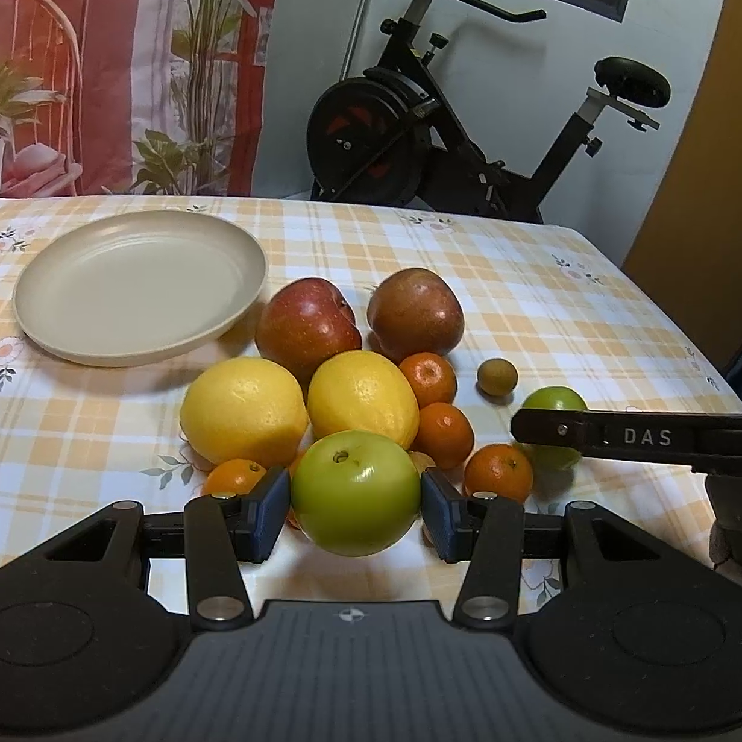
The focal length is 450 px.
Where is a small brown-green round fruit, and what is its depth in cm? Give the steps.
Location: (496, 377)
Endpoints: (497, 358), (497, 396)
Size in the image = 396 - 358 = 38 px
Actual size ≈ 2.6 cm
Depth = focal length * actual size / size in the image = 450 * 2.6 / 38 = 30.8 cm
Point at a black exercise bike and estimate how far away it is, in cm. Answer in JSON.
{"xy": [423, 112], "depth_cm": 113.9}
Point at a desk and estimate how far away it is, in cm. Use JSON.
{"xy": [513, 299], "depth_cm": 40.5}
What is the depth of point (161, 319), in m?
0.295
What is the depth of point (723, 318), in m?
0.649
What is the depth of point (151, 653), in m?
0.047
